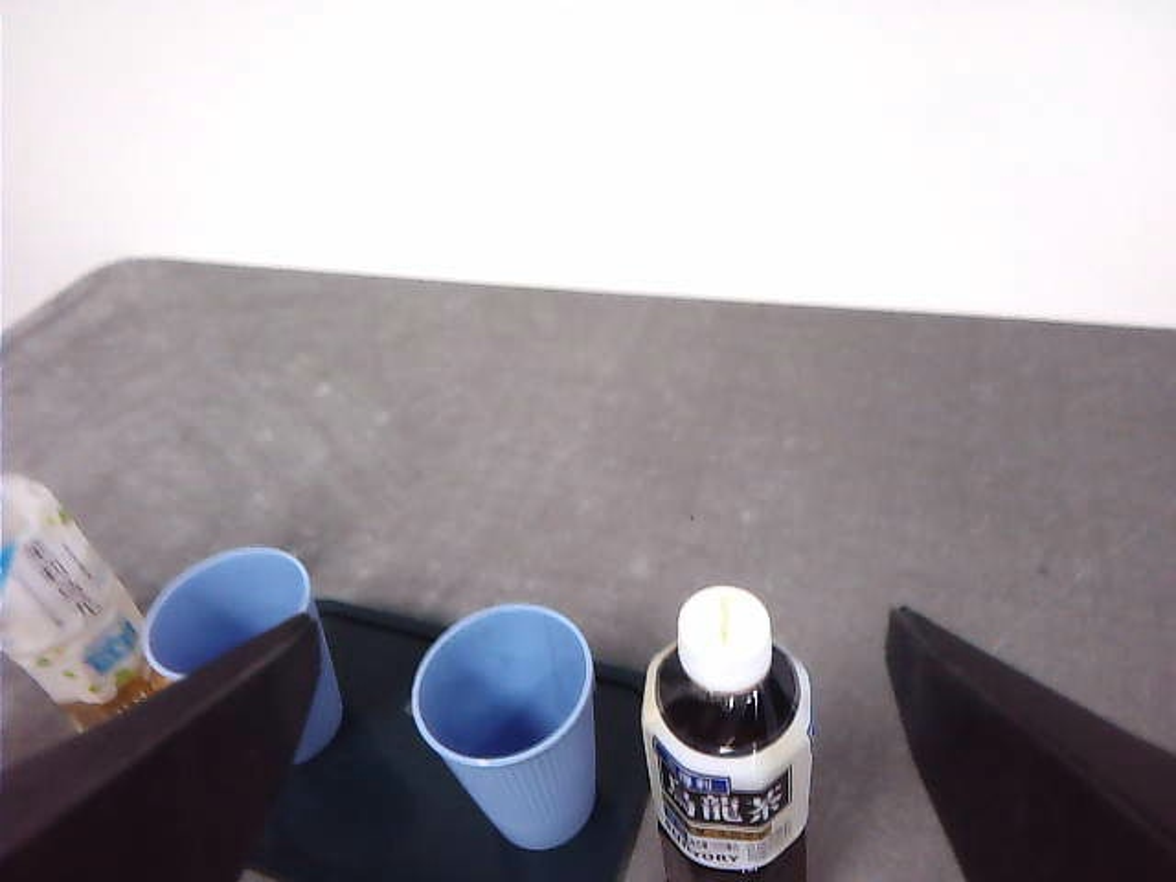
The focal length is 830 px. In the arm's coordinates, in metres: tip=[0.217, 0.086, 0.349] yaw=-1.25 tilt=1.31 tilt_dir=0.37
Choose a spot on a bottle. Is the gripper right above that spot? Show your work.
Bottle: pixel (728, 699)
Where the gripper would land: below the image
Gap right in the image ≈ 0.018 m
Gap up in the image ≈ 0.090 m
Image right, in the arm's axes = (cos(yaw), sin(yaw)) = (cos(-1.25), sin(-1.25)) = (0.315, -0.949)
Image up, in the arm's axes = (-sin(yaw), cos(yaw)) = (0.949, 0.315)
Move = gap right × image right + gap up × image up = 0.018 × (0.315, -0.949) + 0.090 × (0.949, 0.315) = (0.091, 0.011) m
Target = tip + move = (0.217, 0.086) + (0.091, 0.011) = (0.308, 0.097) m
Distance to move = √(0.091² + 0.011²) = 0.092 m
Lined up (within 0.02 m)? 0.092 ≥ 0.02, so no
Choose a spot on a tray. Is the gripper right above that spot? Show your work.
Tray: pixel (373, 809)
Where the gripper would land: below the image
Gap right in the image ≈ -0.177 m
Gap up in the image ≈ 0.160 m
Image right, in the arm's axes = (cos(yaw), sin(yaw)) = (cos(-1.25), sin(-1.25)) = (0.315, -0.949)
Image up, in the arm's axes = (-sin(yaw), cos(yaw)) = (0.949, 0.315)
Move = gap right × image right + gap up × image up = -0.177 × (0.315, -0.949) + 0.160 × (0.949, 0.315) = (0.096, 0.218) m
Target = tip + move = (0.217, 0.086) + (0.096, 0.218) = (0.313, 0.304) m
Distance to move = √(0.096² + 0.218²) = 0.238 m
Lined up (within 0.02 m)? 0.238 ≥ 0.02, so no
